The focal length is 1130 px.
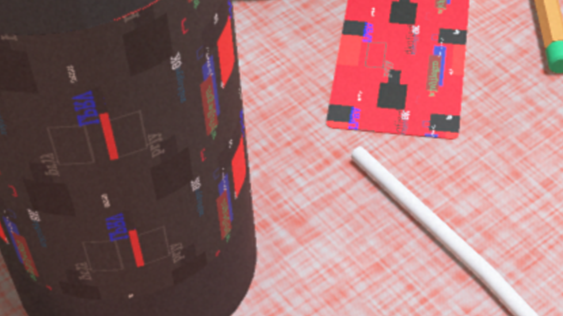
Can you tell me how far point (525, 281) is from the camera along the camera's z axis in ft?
1.325

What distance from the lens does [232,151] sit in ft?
1.140

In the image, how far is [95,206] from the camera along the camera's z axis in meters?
0.323

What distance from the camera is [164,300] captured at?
366 millimetres

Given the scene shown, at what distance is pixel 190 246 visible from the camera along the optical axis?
353 mm

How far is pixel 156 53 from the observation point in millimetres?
289
